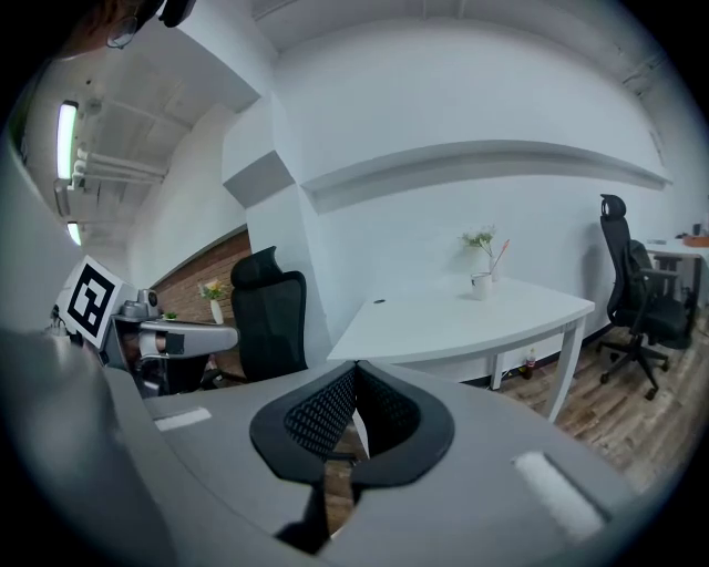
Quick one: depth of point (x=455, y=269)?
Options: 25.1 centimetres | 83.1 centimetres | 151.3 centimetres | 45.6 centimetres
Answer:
83.1 centimetres
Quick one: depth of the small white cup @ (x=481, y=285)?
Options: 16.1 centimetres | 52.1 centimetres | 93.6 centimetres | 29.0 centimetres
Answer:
52.1 centimetres
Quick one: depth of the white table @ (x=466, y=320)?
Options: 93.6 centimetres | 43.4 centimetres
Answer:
43.4 centimetres
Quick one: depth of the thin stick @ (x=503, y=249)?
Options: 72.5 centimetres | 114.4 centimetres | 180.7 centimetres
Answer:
72.5 centimetres
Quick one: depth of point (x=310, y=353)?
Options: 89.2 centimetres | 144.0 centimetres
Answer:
89.2 centimetres
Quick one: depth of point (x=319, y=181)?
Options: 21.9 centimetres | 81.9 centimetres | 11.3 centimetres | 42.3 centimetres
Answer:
81.9 centimetres
